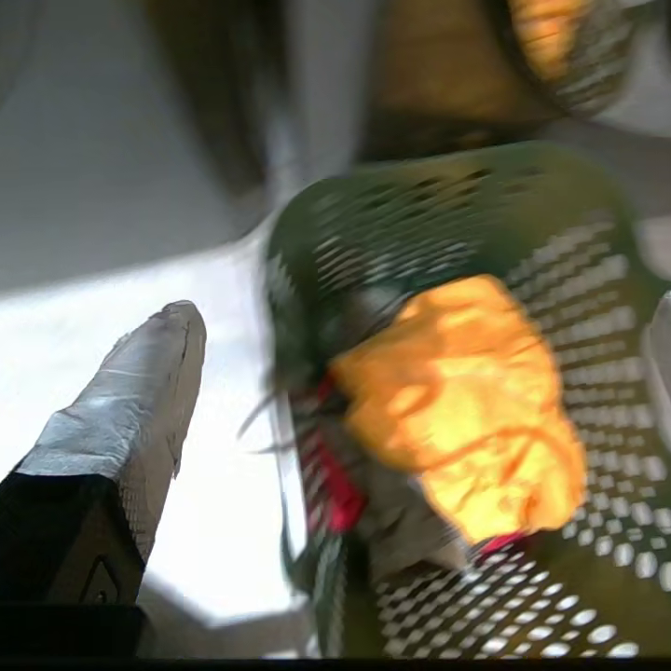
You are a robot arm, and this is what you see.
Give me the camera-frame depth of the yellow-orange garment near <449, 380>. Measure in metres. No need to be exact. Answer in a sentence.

From the viewpoint of this photo, the yellow-orange garment near <449, 380> is 0.52 m away.

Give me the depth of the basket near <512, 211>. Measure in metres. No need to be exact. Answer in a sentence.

From the viewpoint of this photo, the basket near <512, 211> is 0.52 m away.

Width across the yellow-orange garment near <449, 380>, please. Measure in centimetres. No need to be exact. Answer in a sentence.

The true width of the yellow-orange garment near <449, 380> is 17 cm.

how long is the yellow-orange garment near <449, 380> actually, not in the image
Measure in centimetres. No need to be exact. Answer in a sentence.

From one end to the other, the yellow-orange garment near <449, 380> is roughly 24 cm.

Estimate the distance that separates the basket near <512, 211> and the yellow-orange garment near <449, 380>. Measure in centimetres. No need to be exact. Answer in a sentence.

The basket near <512, 211> and the yellow-orange garment near <449, 380> sit about 16 cm from each other.

